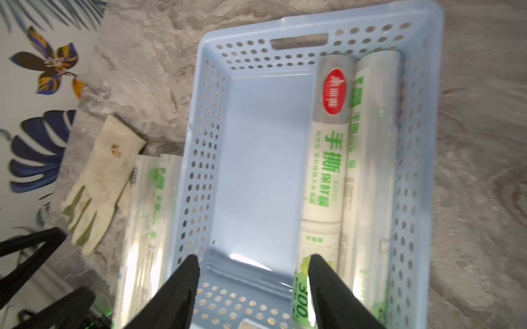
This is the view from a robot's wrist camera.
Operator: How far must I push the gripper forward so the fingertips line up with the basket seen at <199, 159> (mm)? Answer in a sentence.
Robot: Counting only the direction the gripper points, the basket seen at <199, 159> is ahead of the jaw tips by 172 millimetres.
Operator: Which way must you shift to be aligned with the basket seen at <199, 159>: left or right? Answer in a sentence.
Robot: Relative to my fingers, the basket seen at <199, 159> is on my left.
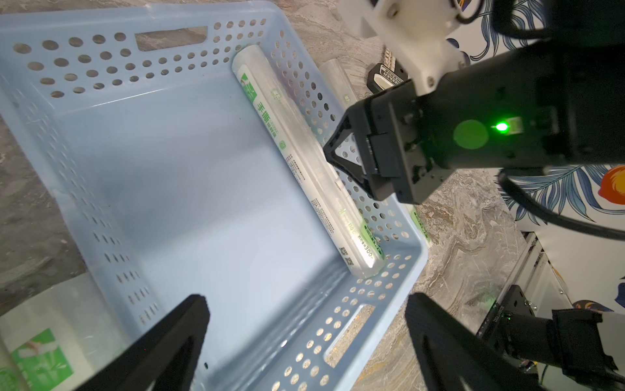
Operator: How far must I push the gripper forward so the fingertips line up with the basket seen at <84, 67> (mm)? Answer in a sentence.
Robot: Counting only the direction the gripper points, the basket seen at <84, 67> is ahead of the jaw tips by 150 millimetres.
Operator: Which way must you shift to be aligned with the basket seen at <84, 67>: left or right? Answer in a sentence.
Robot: Relative to my fingers, the basket seen at <84, 67> is on my left.
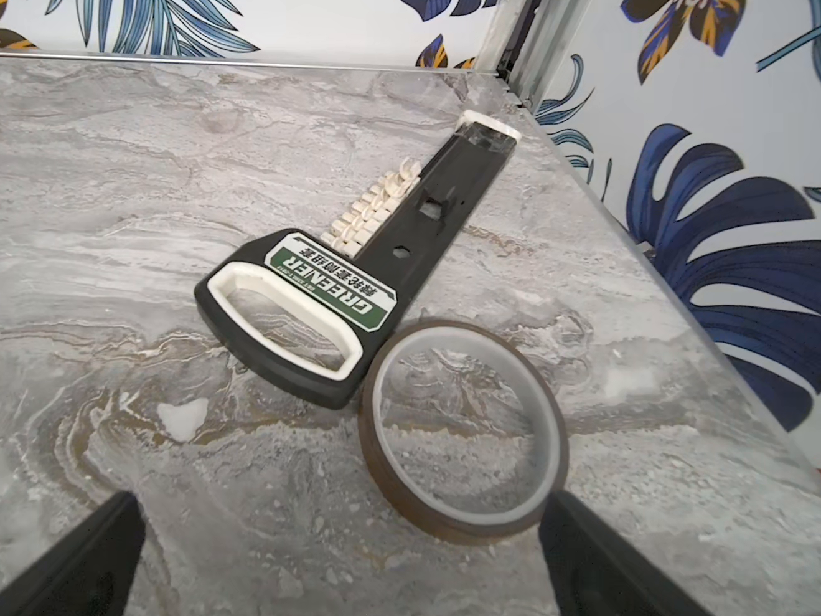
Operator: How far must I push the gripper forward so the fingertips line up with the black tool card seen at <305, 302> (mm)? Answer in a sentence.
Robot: Counting only the direction the gripper points, the black tool card seen at <305, 302> is ahead of the jaw tips by 122 millimetres.
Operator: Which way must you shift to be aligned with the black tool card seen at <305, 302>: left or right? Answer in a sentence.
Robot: Relative to my fingers, the black tool card seen at <305, 302> is on my left.
